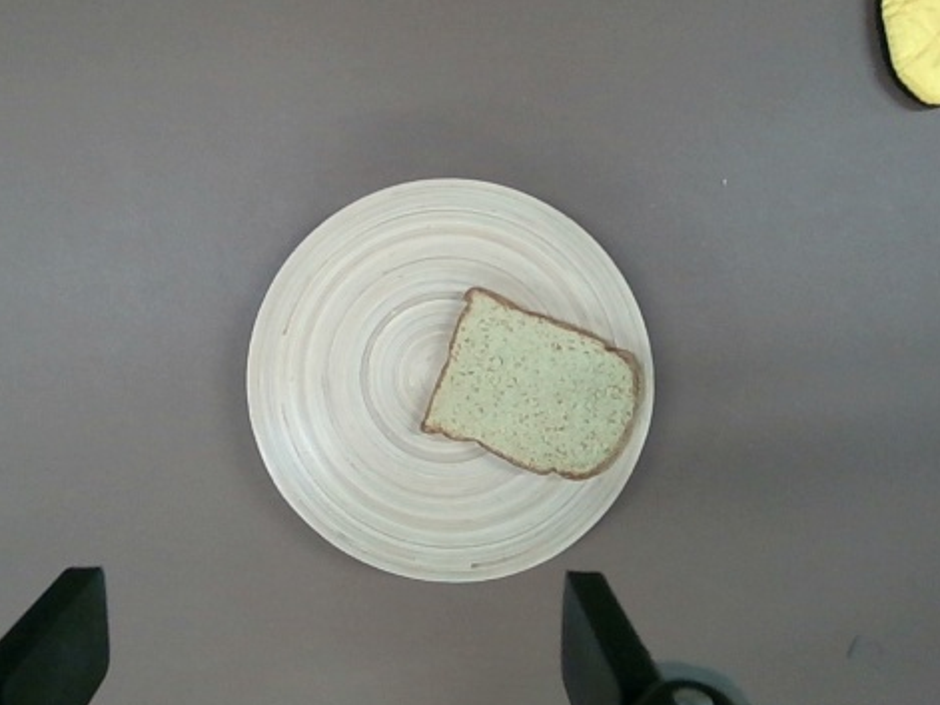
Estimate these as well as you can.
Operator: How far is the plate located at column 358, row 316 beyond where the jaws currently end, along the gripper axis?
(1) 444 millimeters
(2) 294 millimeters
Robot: (1) 444 millimeters
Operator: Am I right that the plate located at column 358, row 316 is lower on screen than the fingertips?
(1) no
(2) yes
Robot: (1) no
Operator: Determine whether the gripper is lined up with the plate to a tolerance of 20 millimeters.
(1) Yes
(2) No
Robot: (2) No
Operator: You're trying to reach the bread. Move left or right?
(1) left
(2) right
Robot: (2) right
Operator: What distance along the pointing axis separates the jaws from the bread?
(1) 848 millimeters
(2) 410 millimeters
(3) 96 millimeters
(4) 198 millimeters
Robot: (2) 410 millimeters
